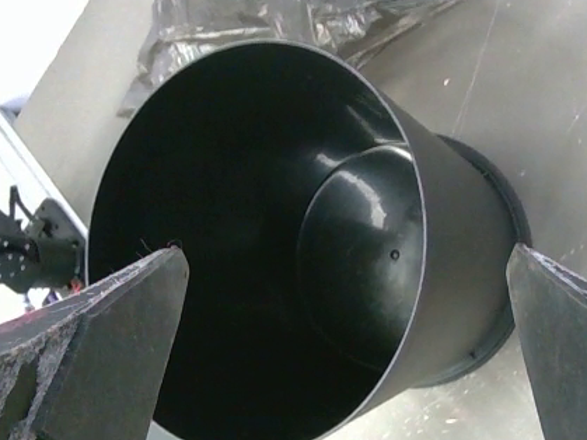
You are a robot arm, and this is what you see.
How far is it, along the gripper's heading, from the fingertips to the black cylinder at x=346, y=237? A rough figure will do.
8 in
